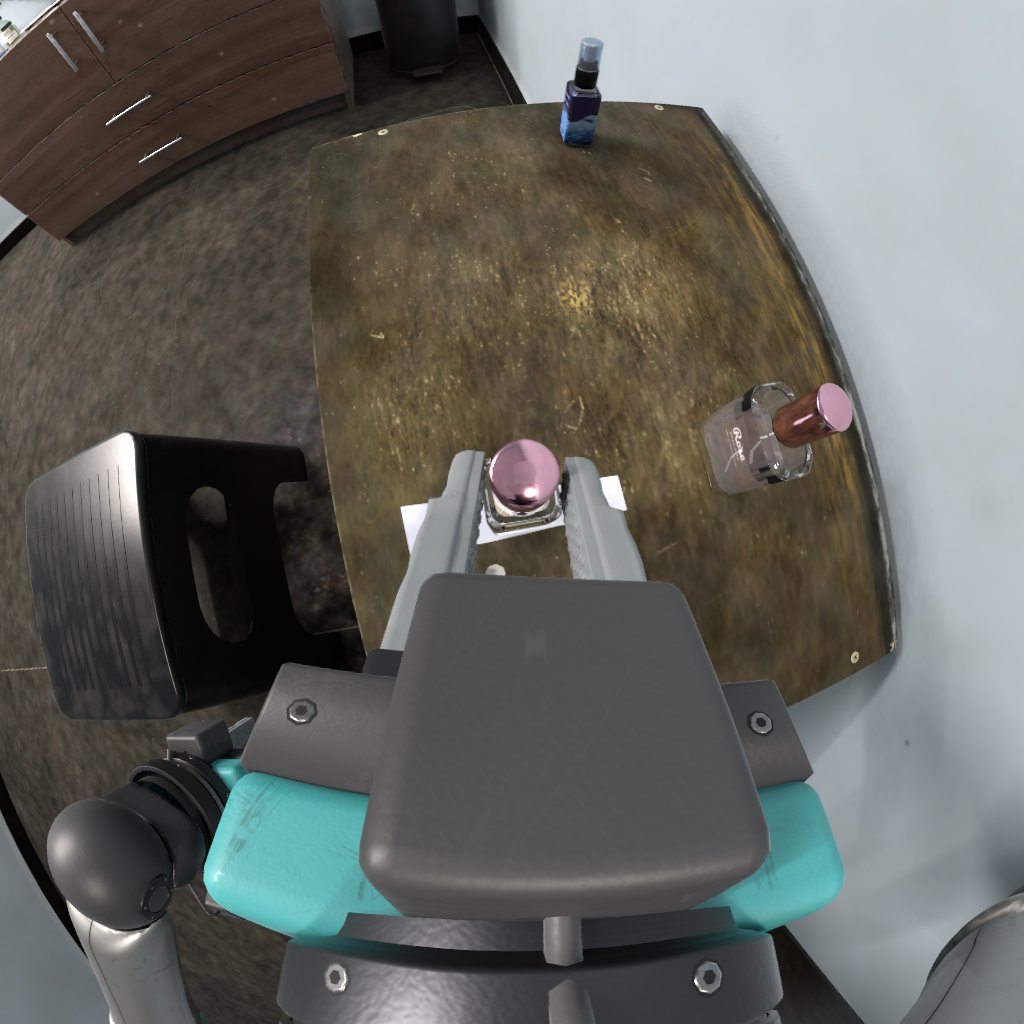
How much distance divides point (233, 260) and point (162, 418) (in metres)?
0.45

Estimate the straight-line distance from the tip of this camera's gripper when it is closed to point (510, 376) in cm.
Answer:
11.4

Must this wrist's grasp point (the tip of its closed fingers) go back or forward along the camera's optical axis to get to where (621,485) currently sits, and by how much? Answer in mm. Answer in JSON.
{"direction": "forward", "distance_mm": 88}

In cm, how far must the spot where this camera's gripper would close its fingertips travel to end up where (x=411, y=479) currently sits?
10.6

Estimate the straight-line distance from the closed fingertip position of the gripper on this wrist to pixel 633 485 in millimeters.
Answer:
111

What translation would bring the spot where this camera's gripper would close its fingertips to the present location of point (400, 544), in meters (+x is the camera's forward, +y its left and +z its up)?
(0.083, 0.068, -0.033)

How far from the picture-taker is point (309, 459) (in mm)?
857

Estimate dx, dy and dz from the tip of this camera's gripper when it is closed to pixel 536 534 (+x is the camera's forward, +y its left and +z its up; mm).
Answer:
(85, -9, -27)

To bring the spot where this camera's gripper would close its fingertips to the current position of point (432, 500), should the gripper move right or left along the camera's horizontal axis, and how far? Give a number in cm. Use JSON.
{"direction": "left", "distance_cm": 2.7}

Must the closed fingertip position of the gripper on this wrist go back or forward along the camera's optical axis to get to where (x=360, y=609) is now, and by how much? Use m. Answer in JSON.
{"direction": "forward", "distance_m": 0.080}

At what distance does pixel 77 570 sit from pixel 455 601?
2.201 feet

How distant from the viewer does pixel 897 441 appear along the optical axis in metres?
0.26

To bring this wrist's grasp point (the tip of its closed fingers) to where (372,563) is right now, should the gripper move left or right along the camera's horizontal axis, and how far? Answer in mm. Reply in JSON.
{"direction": "left", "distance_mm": 84}

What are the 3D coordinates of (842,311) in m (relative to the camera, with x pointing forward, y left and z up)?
(0.276, -0.271, 0.165)

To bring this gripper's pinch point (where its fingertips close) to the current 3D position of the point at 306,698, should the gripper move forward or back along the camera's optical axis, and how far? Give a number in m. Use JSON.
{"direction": "back", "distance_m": 0.111}

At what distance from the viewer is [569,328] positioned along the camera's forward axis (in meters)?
0.26

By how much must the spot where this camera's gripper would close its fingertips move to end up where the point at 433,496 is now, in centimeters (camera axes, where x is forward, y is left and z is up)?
(8.6, 4.9, -0.5)

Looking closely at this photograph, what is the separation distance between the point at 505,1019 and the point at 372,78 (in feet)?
6.00

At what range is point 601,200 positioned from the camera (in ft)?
0.90

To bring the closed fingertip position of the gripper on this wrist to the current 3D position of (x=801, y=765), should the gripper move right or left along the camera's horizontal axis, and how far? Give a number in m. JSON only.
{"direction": "right", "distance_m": 0.037}
